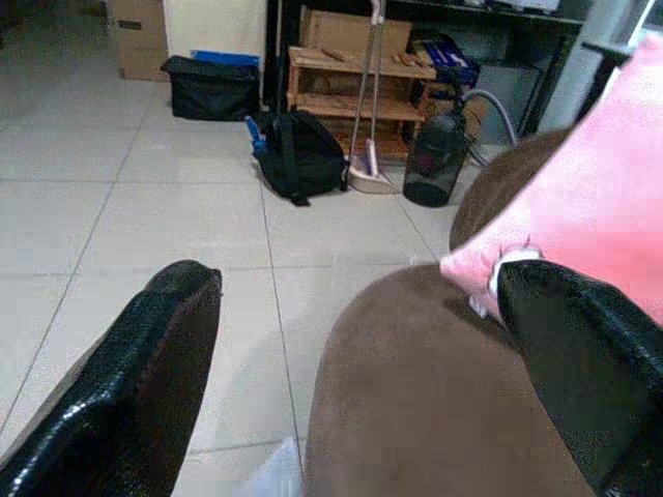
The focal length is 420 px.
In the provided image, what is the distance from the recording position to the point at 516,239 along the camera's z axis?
20.07 inches

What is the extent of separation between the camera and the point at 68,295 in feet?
3.401

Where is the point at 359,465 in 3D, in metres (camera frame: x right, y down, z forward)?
(0.027, 0.217, 0.413)

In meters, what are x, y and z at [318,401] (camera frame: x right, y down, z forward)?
(-0.016, 0.180, 0.486)

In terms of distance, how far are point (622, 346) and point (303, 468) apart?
44.1 cm

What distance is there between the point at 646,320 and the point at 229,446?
84.5cm

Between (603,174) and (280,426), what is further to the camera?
(280,426)

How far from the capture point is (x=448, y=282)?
2.167ft

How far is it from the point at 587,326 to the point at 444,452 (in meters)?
0.405

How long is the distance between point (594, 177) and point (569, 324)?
1.590 ft

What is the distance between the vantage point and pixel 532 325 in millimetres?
90

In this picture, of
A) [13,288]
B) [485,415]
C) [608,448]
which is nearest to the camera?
[608,448]

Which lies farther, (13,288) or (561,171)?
(13,288)

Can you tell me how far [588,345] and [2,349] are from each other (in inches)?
44.53

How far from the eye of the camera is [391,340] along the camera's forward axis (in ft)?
1.784

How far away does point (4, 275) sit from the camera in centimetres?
106.4

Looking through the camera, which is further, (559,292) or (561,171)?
(561,171)

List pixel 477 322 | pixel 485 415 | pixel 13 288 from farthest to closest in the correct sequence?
pixel 13 288
pixel 477 322
pixel 485 415

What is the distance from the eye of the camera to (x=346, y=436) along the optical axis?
0.438m

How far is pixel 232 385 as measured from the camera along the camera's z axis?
2.921 ft

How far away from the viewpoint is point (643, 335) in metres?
0.064

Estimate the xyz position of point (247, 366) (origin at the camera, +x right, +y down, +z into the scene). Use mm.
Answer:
(-190, 268, 934)

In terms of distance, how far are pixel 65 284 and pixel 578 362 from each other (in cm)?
123.3
